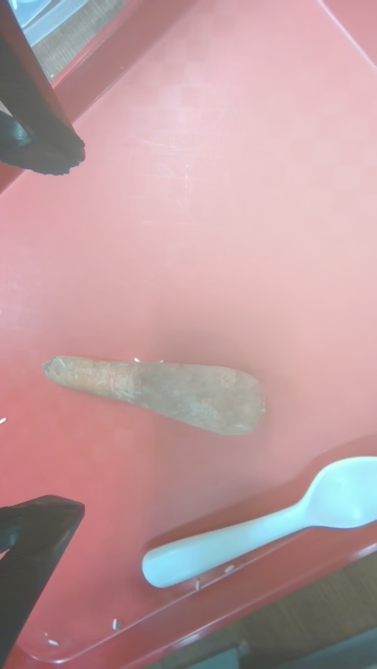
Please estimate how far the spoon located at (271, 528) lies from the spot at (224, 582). 5 centimetres.
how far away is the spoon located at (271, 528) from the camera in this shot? 18 centimetres.
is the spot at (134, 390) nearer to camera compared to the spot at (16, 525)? Nope.
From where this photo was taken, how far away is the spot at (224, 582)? 20 centimetres.
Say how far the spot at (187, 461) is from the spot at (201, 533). 4 centimetres.
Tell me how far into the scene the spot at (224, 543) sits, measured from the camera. 19 centimetres.
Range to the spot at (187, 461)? 20 centimetres.
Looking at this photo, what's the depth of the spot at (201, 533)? 19 centimetres.
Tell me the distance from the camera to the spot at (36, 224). 21 centimetres.
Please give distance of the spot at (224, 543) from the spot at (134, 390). 10 centimetres.
